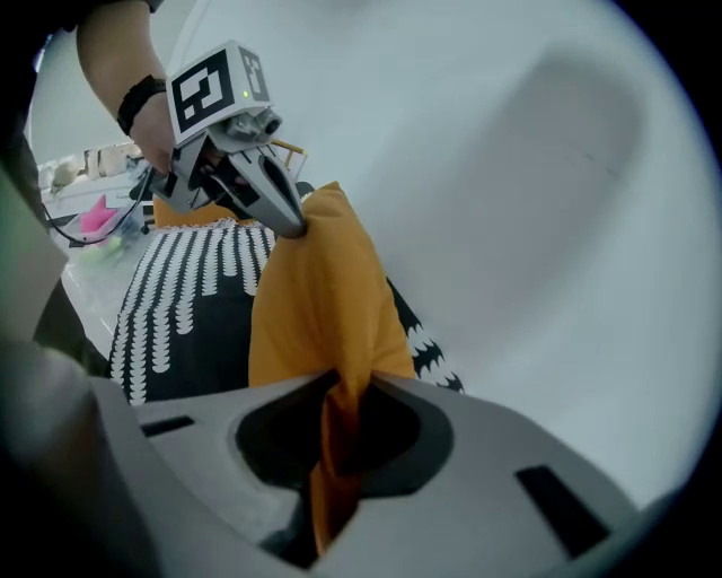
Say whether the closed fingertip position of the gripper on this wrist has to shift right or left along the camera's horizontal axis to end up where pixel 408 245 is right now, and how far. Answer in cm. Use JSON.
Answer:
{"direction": "right", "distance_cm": 12.3}

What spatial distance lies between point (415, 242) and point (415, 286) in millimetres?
86

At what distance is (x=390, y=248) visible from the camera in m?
0.37

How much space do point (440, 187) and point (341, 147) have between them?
0.44 meters

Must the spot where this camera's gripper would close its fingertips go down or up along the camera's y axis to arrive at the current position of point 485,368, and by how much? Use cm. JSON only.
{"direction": "down", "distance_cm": 7.8}

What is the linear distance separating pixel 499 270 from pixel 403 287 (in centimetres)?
18.0

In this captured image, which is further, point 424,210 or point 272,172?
point 424,210

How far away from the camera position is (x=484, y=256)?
22.4 centimetres

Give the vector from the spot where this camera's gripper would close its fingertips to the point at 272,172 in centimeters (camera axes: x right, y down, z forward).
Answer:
(-8.6, -19.0, 6.5)

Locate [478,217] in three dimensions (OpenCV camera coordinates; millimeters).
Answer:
(201, -111, 225)

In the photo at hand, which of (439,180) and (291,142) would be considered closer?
(439,180)

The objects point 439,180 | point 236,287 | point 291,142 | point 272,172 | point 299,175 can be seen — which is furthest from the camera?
point 291,142

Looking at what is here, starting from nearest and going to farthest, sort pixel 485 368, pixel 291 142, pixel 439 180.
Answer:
pixel 485 368, pixel 439 180, pixel 291 142

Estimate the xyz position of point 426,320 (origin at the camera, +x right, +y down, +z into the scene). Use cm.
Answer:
(14.3, 6.2, 30.7)

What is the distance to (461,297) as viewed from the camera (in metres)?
0.26

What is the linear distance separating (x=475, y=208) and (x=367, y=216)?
0.846 ft

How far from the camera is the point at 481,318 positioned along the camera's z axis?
0.23 metres

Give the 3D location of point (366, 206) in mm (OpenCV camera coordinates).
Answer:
(39, -212, 424)

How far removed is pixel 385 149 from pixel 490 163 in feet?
0.85

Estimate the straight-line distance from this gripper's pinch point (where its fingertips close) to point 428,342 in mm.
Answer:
240

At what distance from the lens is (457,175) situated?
24.2 cm

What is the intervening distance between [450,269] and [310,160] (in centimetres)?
80.5

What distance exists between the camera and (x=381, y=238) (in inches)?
15.32

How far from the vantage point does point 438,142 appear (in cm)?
25.6

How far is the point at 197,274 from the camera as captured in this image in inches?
17.38

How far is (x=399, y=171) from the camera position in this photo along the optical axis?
33.4cm

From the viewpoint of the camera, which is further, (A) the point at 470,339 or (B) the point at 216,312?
(B) the point at 216,312
